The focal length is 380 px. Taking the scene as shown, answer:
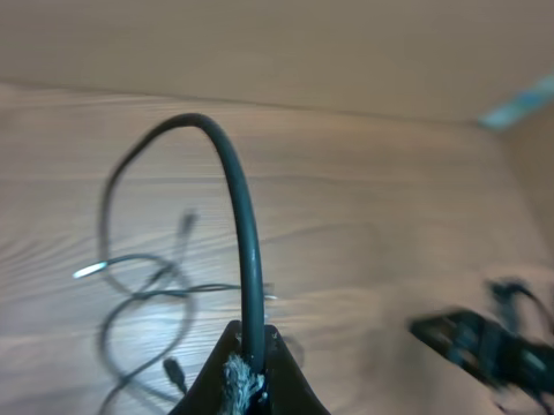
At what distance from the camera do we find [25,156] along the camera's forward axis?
0.52 m

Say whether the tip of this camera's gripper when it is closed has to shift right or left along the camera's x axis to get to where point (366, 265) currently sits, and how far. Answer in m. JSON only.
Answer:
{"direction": "right", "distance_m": 0.168}

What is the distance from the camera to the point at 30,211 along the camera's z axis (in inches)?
19.42

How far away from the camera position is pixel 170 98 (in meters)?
0.66

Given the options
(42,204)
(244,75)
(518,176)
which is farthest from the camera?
(518,176)

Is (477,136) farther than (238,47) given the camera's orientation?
Yes

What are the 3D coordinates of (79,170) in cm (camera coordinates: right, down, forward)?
(-29.6, -5.6, 54.3)

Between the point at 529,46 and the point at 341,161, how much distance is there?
17.16 inches

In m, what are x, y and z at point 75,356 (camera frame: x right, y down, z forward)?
(-0.250, 0.186, 0.449)

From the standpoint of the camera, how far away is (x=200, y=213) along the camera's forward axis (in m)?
0.60

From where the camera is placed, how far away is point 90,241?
1.672 ft

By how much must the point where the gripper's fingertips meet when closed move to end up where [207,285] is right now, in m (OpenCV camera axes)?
(-0.098, 0.082, 0.460)

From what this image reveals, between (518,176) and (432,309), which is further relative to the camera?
(518,176)

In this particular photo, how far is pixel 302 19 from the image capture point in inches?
22.79

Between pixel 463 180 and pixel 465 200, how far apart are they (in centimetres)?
5.3

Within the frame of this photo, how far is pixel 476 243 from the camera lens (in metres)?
0.84

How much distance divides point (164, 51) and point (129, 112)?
0.389 feet

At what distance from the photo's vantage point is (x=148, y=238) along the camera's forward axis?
546 mm

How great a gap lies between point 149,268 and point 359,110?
0.57 metres

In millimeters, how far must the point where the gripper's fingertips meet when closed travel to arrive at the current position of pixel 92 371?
453

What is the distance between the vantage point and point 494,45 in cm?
74.1

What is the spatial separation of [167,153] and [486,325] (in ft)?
1.70

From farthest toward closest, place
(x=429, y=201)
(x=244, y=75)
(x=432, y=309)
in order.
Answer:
(x=429, y=201) > (x=432, y=309) > (x=244, y=75)

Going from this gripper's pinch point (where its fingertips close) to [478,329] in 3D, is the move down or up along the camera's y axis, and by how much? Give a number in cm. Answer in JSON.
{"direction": "down", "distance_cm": 11.4}

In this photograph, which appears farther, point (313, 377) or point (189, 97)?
point (189, 97)

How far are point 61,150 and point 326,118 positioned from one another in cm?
51.1

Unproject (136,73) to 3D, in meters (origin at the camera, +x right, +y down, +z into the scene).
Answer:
(-0.229, -0.220, 0.599)
